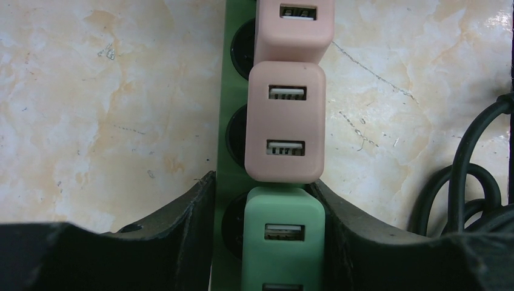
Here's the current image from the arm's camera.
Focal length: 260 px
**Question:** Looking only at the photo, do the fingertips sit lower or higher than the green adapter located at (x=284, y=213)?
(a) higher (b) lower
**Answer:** a

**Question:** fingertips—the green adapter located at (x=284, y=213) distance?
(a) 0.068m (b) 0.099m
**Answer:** a

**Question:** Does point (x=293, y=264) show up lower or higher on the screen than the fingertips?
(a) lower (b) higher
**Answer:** a

